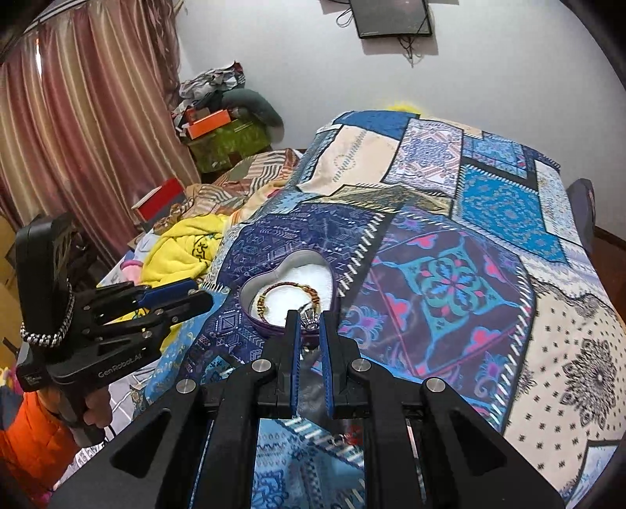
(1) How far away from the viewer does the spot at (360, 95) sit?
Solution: 116.2 cm
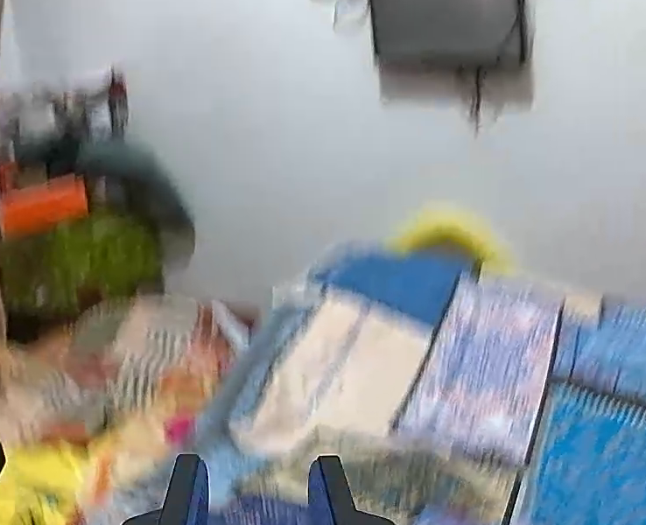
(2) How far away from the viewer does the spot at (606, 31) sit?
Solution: 114.7 cm
